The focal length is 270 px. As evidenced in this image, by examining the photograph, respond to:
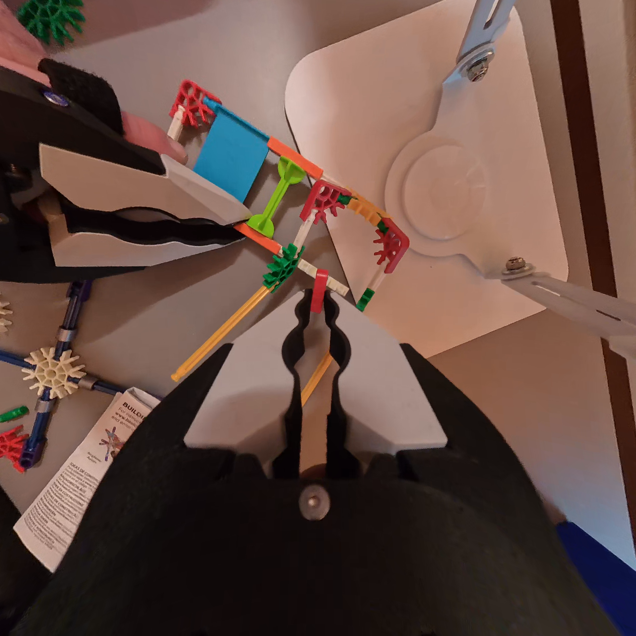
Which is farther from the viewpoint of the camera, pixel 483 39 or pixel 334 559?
pixel 483 39

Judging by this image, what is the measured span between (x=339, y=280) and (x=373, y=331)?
0.356 feet

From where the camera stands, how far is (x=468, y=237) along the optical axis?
0.649 feet

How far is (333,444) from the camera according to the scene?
22.4 centimetres

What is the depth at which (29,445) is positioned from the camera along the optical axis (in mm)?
198

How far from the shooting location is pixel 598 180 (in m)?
0.206

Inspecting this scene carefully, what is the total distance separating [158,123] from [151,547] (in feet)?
0.737

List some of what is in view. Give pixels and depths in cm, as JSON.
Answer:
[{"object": "red connector", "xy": [320, 278], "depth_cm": 14.2}, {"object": "loose green connector", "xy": [50, 19], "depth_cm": 15.6}, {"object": "blue panel", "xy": [230, 158], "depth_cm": 17.0}, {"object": "lime green rod", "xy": [278, 196], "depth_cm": 17.2}, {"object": "cream snowflake connector", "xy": [51, 371], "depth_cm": 19.3}, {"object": "white base plate", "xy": [464, 85], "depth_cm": 18.0}]

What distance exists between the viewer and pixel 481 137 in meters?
0.188

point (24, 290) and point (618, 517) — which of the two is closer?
point (24, 290)

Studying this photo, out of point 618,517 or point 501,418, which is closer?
point 501,418

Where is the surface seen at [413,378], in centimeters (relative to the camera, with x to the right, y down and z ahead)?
(2.9, 1.8, 8.1)

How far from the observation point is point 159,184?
12.3 cm

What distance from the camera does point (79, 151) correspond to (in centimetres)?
10.0

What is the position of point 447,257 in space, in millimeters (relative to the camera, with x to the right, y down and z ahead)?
(98, -46, 204)

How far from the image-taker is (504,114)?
0.615ft

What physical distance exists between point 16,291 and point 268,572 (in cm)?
25.4

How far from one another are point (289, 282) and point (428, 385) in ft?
0.467
